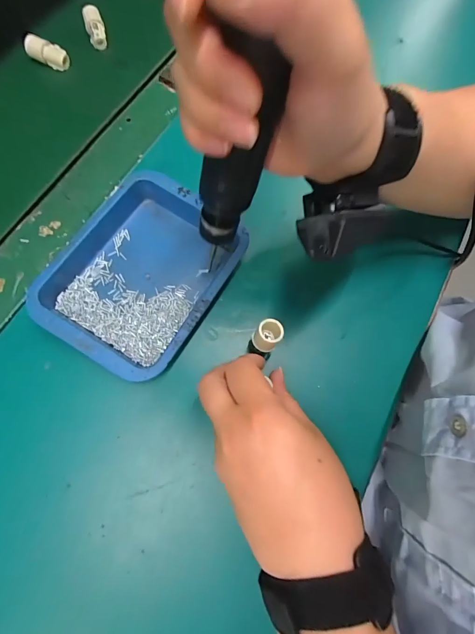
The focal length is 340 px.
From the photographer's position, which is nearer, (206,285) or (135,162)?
(206,285)

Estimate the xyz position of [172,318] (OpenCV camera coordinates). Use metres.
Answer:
(-0.053, 0.001, 0.280)

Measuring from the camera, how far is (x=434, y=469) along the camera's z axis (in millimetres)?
185

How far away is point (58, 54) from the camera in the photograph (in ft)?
1.171

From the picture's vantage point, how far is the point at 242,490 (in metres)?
0.194

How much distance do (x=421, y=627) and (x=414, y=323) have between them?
21.9cm

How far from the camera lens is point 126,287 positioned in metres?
0.286

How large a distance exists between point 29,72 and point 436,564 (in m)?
0.534

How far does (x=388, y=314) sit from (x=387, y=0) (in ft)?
1.890

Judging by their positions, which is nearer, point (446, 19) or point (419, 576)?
point (419, 576)

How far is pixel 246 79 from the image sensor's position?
5.12 inches

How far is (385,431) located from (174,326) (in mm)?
195

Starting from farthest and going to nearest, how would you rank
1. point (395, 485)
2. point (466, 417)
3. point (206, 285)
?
point (206, 285), point (395, 485), point (466, 417)

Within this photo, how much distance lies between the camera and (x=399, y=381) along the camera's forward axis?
30.1 centimetres

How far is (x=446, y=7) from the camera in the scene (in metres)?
0.596

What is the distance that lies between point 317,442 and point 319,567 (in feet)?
0.195

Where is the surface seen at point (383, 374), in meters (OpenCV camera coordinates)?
(0.130, 0.051, 0.304)

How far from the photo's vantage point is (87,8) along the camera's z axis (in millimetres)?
370

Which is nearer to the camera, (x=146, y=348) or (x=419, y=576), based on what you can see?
(x=419, y=576)

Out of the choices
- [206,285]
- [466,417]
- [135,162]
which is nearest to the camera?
[466,417]

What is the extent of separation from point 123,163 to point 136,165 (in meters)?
0.013

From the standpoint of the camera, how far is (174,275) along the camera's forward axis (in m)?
0.296

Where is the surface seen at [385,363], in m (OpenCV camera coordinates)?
(0.133, 0.042, 0.307)
